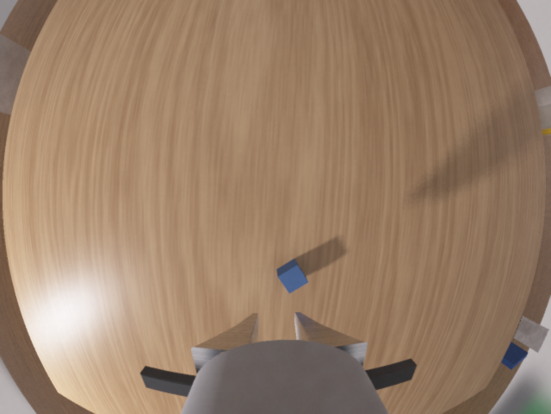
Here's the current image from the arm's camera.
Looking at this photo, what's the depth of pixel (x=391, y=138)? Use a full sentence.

From the lens, pixel (x=391, y=138) is about 17.6 cm away.

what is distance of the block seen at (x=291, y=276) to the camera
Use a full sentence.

From the look of it, the block seen at (x=291, y=276) is 16.2 cm from the camera.

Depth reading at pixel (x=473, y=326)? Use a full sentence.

The camera sees pixel (x=473, y=326) at a depth of 20.1 cm.

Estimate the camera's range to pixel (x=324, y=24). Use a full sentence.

Seen from the camera, pixel (x=324, y=24) lies at a depth of 16.5 cm.

